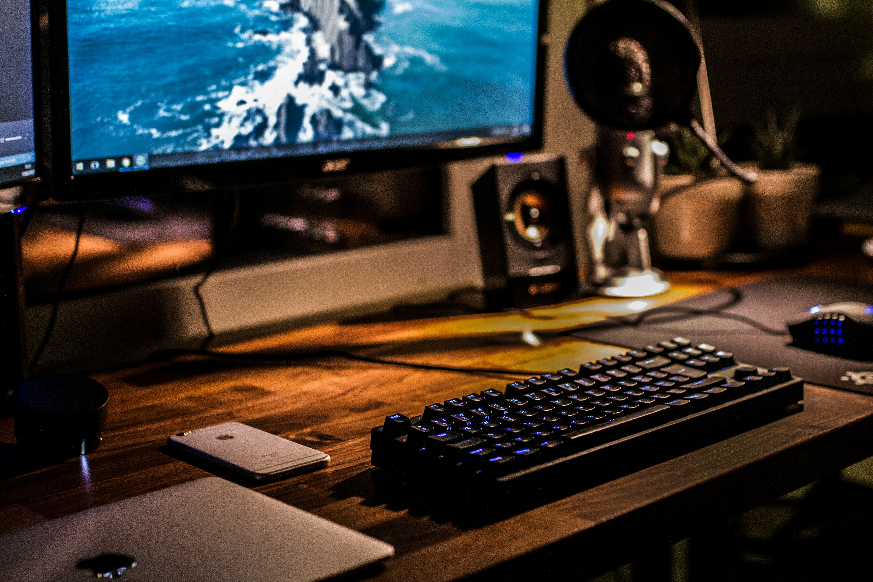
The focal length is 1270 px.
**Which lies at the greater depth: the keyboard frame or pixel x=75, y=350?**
pixel x=75, y=350

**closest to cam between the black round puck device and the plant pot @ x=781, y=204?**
the black round puck device

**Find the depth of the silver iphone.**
36.4 inches

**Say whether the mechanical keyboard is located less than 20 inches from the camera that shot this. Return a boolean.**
false

